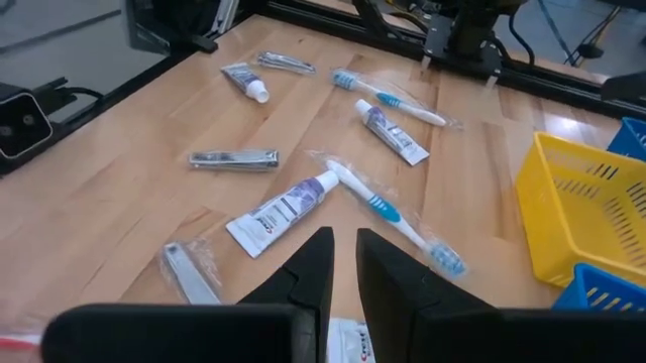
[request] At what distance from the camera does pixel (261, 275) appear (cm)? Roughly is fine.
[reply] From where the picture was taken, pixel (261, 275) is about 24 centimetres away.
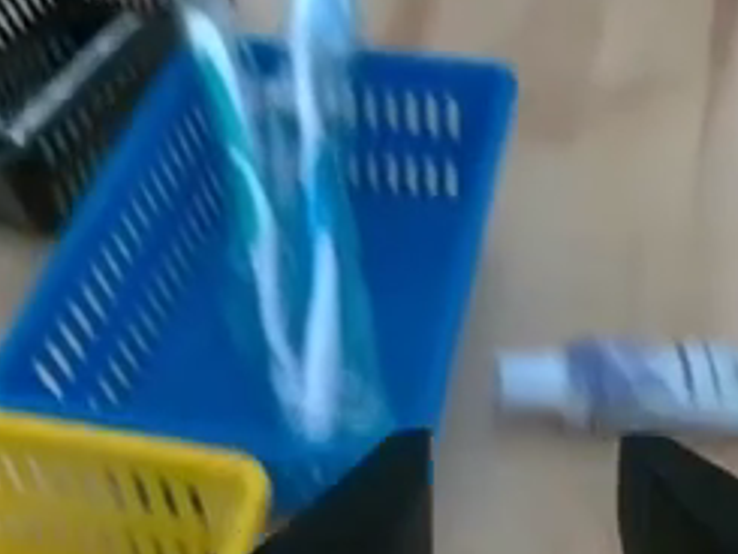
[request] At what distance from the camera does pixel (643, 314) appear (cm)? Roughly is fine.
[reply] From where the picture was taken, pixel (643, 314) is about 32 centimetres away.
